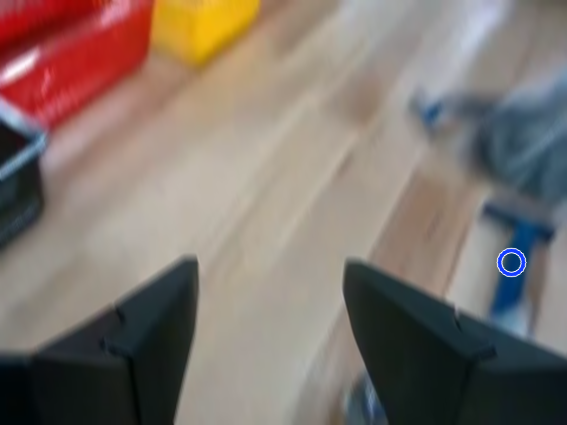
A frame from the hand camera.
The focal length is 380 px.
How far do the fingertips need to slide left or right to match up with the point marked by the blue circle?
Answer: right by 140 millimeters
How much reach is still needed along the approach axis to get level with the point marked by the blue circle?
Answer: about 90 millimeters
